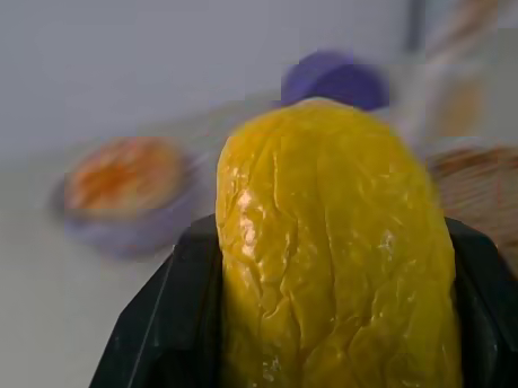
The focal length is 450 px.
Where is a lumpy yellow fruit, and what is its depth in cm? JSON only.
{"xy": [342, 368], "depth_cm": 6.1}
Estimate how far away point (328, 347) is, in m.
0.06
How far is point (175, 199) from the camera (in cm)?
41.3
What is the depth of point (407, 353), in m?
0.06
